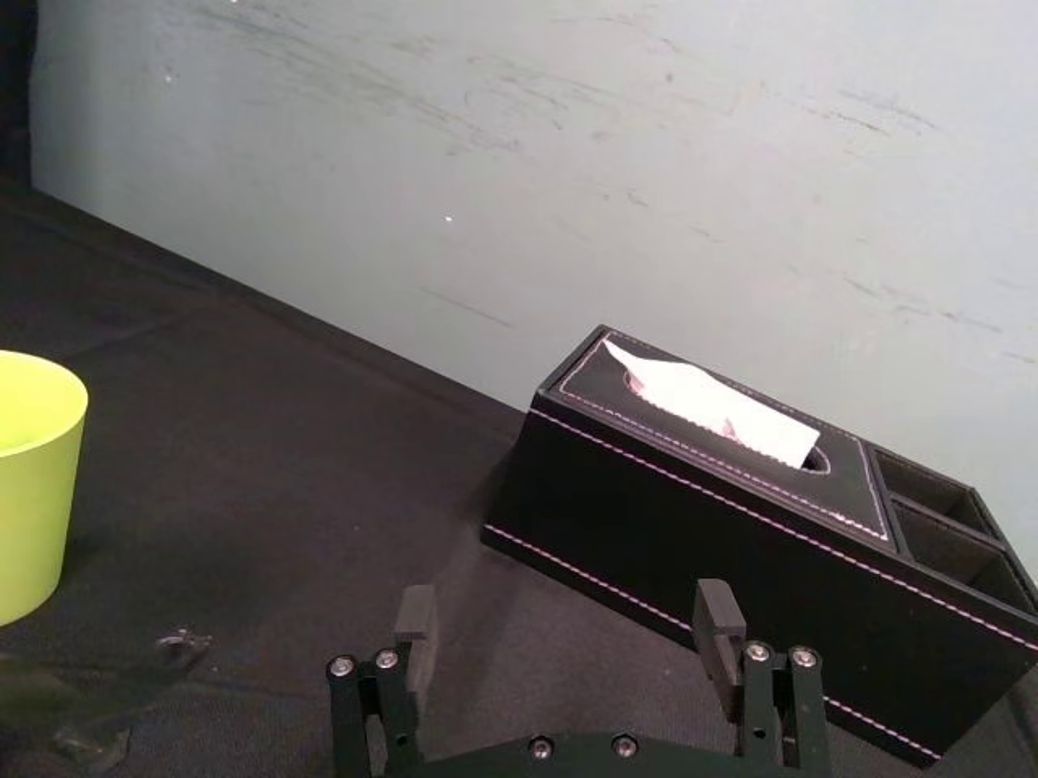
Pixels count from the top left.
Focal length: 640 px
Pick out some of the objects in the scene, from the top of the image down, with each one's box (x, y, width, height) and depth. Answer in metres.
- black leather tissue box: [483, 327, 555, 438], 0.270 m
- white tissue: [605, 340, 214, 128], 0.339 m
- yellow-green cup: [0, 350, 88, 276], 0.227 m
- clear plastic piece: [0, 629, 212, 146], 0.204 m

